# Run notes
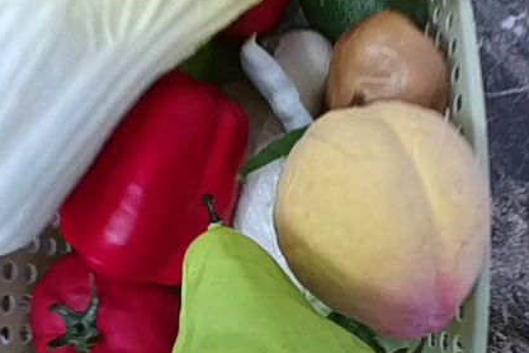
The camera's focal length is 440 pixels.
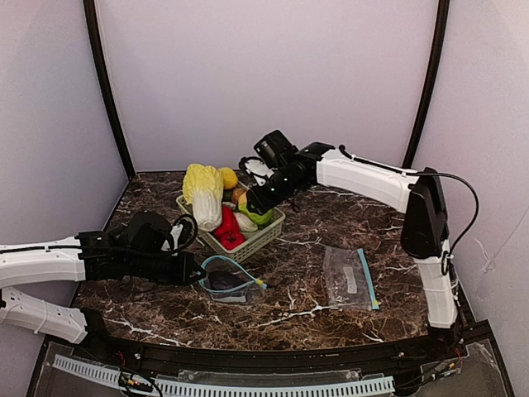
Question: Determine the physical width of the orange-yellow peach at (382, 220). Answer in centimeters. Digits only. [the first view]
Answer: 7.2

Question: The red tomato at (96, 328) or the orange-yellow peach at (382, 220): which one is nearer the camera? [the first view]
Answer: orange-yellow peach

